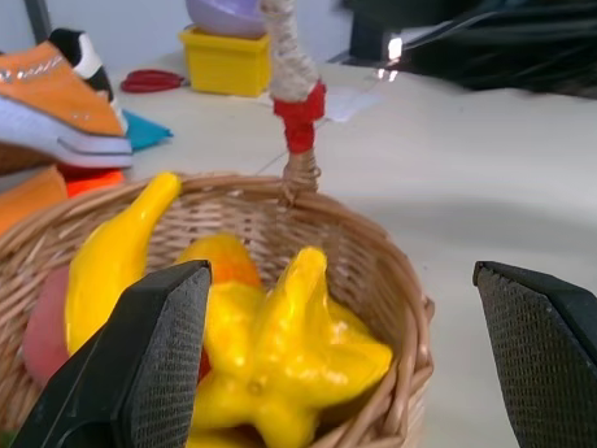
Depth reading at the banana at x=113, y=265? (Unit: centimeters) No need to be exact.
I'd say 21 centimetres.
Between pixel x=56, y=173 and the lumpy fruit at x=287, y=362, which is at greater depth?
Pixel x=56, y=173 is the farther one.
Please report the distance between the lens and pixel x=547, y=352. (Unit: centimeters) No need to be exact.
I'd say 8 centimetres.
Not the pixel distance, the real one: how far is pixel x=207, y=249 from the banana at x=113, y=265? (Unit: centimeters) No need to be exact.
5 centimetres
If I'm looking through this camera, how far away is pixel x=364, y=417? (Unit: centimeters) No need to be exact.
Close to 15 centimetres.
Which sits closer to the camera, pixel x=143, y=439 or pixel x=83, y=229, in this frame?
Pixel x=143, y=439 is nearer.
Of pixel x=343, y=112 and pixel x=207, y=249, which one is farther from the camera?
Pixel x=343, y=112 is the farther one.
